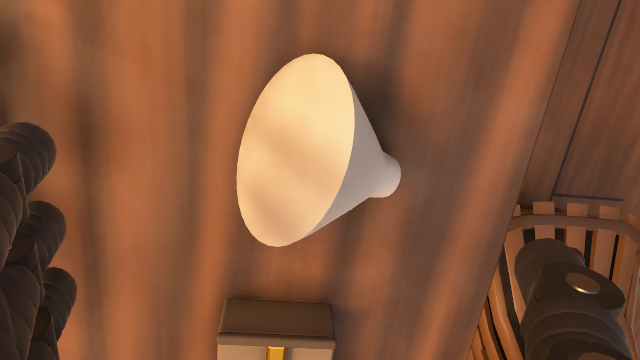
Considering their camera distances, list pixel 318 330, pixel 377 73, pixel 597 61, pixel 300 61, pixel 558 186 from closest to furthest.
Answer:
pixel 300 61 < pixel 377 73 < pixel 318 330 < pixel 597 61 < pixel 558 186

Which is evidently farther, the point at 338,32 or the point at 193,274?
the point at 193,274

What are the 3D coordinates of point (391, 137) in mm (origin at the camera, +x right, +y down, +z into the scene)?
(34, -21, 217)

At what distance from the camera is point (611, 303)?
0.352 feet

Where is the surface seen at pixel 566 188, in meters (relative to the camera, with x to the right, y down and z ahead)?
(0.579, 0.020, 1.056)

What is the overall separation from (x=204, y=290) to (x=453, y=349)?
0.154 m

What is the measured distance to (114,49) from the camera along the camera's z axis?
0.194m

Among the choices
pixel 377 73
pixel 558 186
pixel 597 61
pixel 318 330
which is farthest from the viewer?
pixel 558 186

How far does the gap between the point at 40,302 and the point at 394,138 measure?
15.8 cm

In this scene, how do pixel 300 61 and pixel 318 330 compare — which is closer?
pixel 300 61

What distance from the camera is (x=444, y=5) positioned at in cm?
19.4

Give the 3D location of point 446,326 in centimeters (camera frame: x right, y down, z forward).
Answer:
(7.5, 8.7, 26.7)

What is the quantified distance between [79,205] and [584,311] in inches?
8.51

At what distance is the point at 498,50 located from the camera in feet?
0.665

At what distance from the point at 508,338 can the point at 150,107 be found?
0.746 m

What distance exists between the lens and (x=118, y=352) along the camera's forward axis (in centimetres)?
26.1

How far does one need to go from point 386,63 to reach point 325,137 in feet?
0.212

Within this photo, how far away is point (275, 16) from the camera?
0.192 metres

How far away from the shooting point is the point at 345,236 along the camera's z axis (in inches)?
9.36

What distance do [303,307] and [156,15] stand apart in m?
0.163

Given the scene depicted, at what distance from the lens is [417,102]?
21.0 cm

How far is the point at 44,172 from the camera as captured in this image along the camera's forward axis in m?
0.112

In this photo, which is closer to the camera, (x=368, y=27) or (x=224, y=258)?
(x=368, y=27)
